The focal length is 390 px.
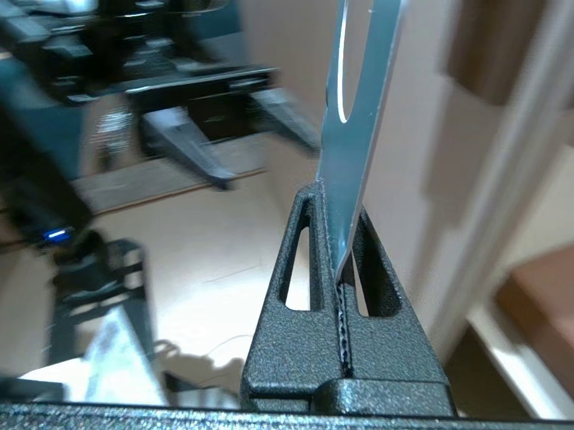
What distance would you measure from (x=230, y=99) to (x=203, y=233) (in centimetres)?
109.4

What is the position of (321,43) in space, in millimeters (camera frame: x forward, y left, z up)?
(610, -54, 270)

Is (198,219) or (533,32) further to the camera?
(198,219)

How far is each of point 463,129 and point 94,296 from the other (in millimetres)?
566

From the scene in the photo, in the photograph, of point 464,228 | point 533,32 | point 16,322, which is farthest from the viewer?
point 16,322

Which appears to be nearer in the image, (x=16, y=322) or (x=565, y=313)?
(x=565, y=313)

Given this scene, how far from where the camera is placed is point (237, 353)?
1.050m

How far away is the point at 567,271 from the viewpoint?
56.6cm

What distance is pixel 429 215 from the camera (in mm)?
476

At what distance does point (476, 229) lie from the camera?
399mm

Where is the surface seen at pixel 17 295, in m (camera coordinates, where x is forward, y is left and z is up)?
(1.292, 0.909, -0.271)

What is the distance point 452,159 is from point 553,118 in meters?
0.110

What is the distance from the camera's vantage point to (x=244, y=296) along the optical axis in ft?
3.749

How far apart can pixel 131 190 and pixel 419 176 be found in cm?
126.0

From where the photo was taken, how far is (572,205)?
0.762 metres

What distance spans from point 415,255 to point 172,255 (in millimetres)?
937

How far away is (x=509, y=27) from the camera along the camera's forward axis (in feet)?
0.894

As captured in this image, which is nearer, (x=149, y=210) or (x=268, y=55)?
(x=268, y=55)

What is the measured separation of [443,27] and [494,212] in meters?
0.180

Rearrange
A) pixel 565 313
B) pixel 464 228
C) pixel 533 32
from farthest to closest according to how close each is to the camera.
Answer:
pixel 565 313
pixel 464 228
pixel 533 32

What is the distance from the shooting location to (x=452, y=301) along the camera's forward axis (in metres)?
0.496

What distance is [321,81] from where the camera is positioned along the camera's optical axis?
657mm

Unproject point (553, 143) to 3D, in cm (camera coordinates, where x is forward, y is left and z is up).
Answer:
(32.4, -22.6, 6.1)
